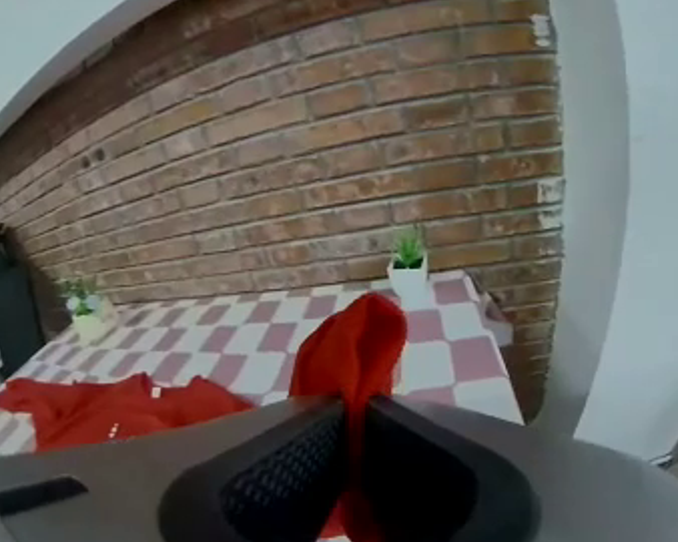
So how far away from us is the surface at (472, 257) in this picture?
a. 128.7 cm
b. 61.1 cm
b.

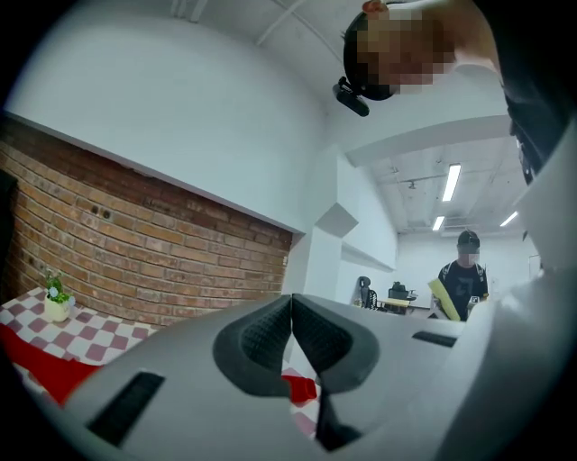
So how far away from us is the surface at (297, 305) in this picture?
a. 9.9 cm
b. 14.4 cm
a.

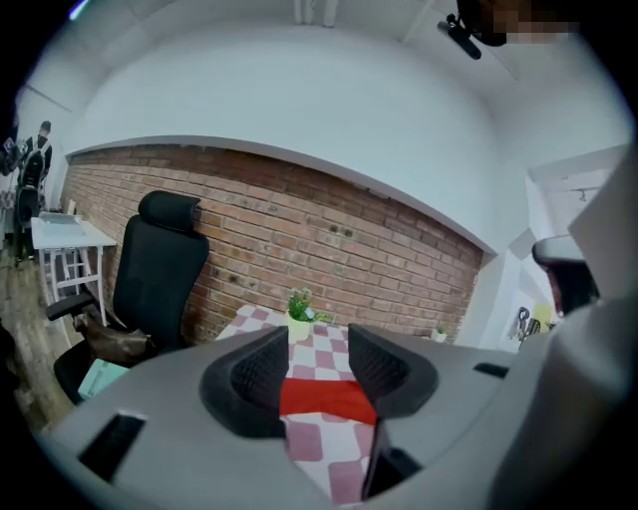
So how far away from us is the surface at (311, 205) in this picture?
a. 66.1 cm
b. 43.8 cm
a.

